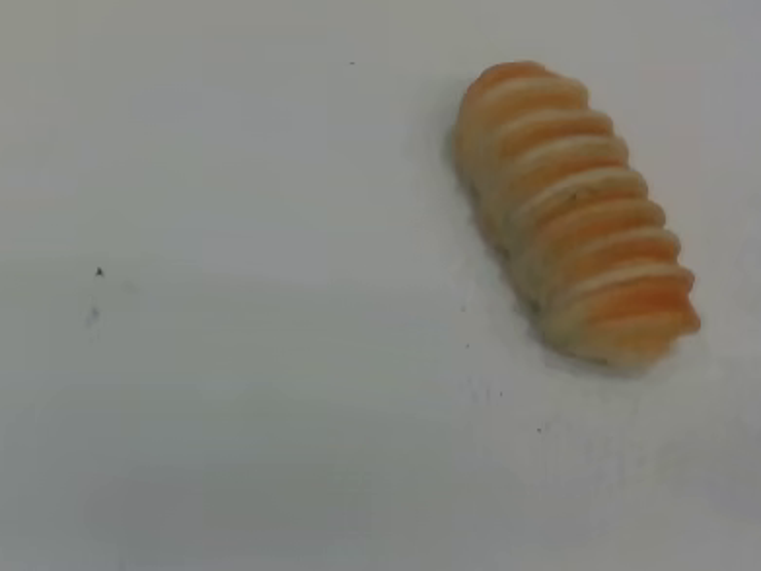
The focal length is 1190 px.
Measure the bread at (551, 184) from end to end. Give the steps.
Physical size ≈ 14.6 cm
Edges: (488, 71), (651, 362)
Apparent size = sqrt((651 - 488)^2 + (362 - 71)^2) = 334 px
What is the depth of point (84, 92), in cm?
55.2
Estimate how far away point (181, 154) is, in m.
0.537
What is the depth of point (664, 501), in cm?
46.4
